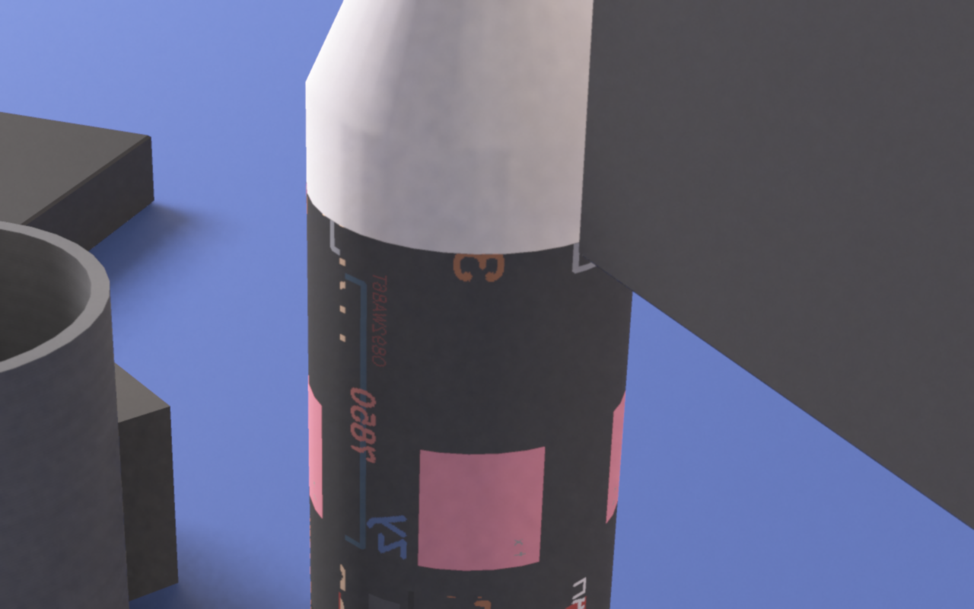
Prompt: Does the spot at column 635, row 7 fall at a range of less than 60 centimeters from the camera?
Response: Yes

Prompt: How much distance lies between the spot at column 15, row 349 and the spot at column 62, row 355, point to point?
Response: ~5.2 centimeters

Prompt: For this image, determine the depth of the spot at column 655, row 155.
Response: ~27.9 centimeters

Prompt: How far away from the viewer does the spot at column 62, row 355 sit?
Response: ~29.9 centimeters

Prompt: Checking: how far is the spot at column 15, row 349 from my camera right now?
Response: ~34.7 centimeters

Prompt: How far does the camera sit from the spot at column 14, row 234?
Response: ~33.7 centimeters

Prompt: Need the closer of the spot at column 467, row 283 and the spot at column 744, row 33 to the camera.
Response: The spot at column 744, row 33

